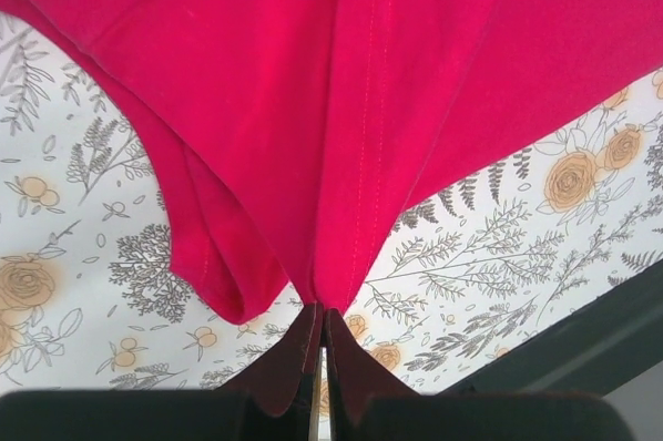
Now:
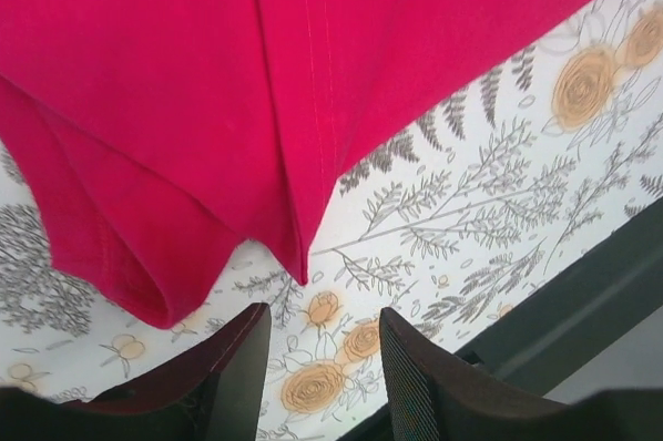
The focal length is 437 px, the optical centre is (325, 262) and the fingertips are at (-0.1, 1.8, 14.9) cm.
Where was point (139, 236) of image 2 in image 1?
[233, 254]
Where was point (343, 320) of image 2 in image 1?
[366, 340]
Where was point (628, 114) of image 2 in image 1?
[608, 203]
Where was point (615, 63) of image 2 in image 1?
[596, 165]
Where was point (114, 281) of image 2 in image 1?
[208, 285]
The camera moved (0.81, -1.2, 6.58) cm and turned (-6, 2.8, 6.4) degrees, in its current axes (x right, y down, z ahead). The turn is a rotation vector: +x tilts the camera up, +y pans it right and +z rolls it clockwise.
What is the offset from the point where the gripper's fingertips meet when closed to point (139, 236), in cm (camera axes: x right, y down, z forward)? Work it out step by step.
Match in image 1: (233, 254)
Lens distortion: small
With the camera's turn undone = (233, 254) rotated by (6, -2.8, -6.4) degrees = (207, 219)
Disparity in x = 207 - 139 = 68 px
Pixels from centre = 207 - 325 = -118 px
Depth = (focal length * move right - pixels from centre * move ahead) / disparity = (437 * 0.81 - (-118) * 6.58) / 68 = (353.97 - (-776.44)) / 68 = 1130.41 / 68 = 16.6 cm
Right of the camera = (x - centre x) * depth / focal length = (139 - 325) * 16.6 / 437 = -7.1 cm
Down from the camera = (y - centre y) * depth / focal length = (236 - 262) * 16.6 / 437 = -1.0 cm
From the fingertips = (right, down, depth) - fingertips = (-7.1, -1.0, 16.6) - (-0.1, 1.8, 14.9) = (-7.0, -2.8, 1.7) cm
If I closed now, would that point be between the fingertips? no
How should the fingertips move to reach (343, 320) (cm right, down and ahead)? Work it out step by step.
Match in image 1: (366, 340)
Lens distortion: small
With the camera's turn undone = (366, 340) rotated by (6, -2.8, -6.4) degrees = (350, 290)
Disparity in y = 290 - 320 = -30 px
Pixels from centre = 290 - 262 = 28 px
Depth = (focal length * move down - pixels from centre * move ahead) / disparity = (437 * (-1.2) - 28 * 6.58) / (-30) = (-524.4 - 184.24) / (-30) = -708.64 / (-30) = 23.6 cm
Right of the camera = (x - centre x) * depth / focal length = (343 - 325) * 23.6 / 437 = 1.0 cm
Down from the camera = (y - centre y) * depth / focal length = (320 - 262) * 23.6 / 437 = 3.1 cm
From the fingertips = (right, down, depth) - fingertips = (1.0, 3.1, 23.6) - (-0.1, 1.8, 14.9) = (1.1, 1.3, 8.7) cm
If I closed now, would that point be between the fingertips? no
